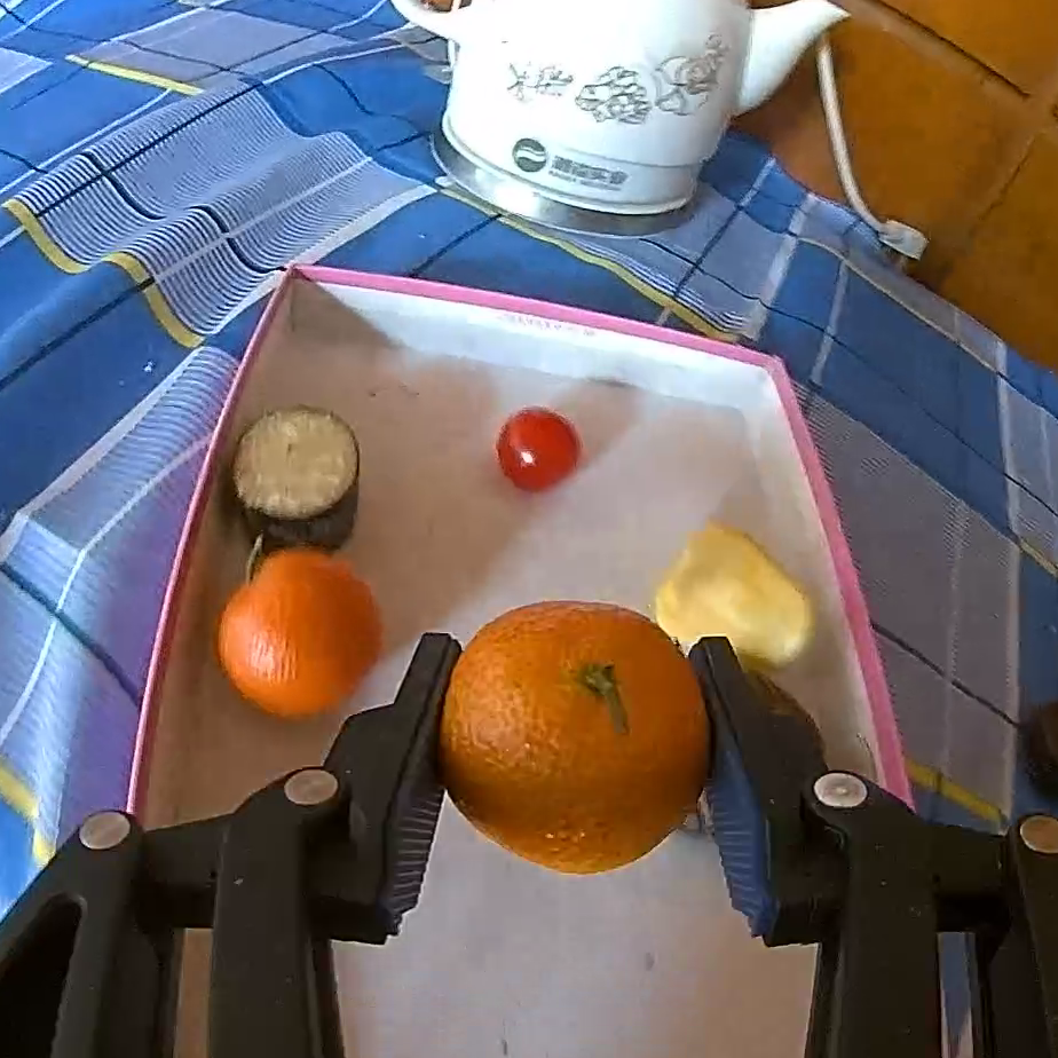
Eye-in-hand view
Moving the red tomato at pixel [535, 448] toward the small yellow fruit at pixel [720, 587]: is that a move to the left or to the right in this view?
right
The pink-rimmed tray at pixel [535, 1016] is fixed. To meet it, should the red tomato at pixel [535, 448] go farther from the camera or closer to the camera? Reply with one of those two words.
closer
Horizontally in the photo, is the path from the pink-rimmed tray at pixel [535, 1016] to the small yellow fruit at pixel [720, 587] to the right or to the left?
right
